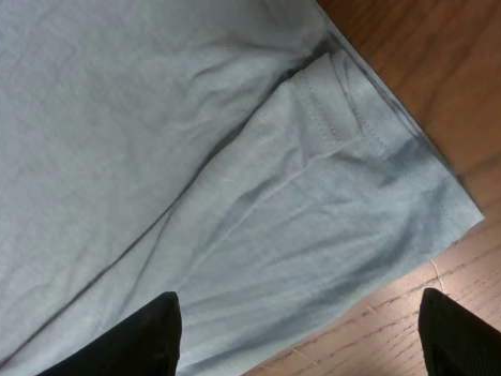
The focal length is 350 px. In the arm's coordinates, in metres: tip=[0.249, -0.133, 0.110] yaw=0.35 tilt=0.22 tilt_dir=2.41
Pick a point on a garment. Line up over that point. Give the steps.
Garment: at (197, 162)
Spot straight below the gripper: (319, 201)
Gap right in the picture: about -0.077 m
Gap up in the picture: about 0.023 m
Picture right, in the arm's axes = (cos(yaw), sin(yaw)) = (cos(0.35), sin(0.35)) = (0.939, 0.343)
Picture up, in the arm's axes = (-sin(yaw), cos(yaw)) = (-0.343, 0.939)
Move = gap right * picture right + gap up * picture up = -0.077 * (0.939, 0.343) + 0.023 * (-0.343, 0.939) = (-0.080, -0.005) m
New position = tip + move = (0.249, -0.133) + (-0.080, -0.005) = (0.169, -0.138) m
Length of the move = sqrt((-0.080)^2 + (-0.005)^2) = 0.080 m
Lined up before moving (within 0.02 m)? 0.080 >= 0.02, so no
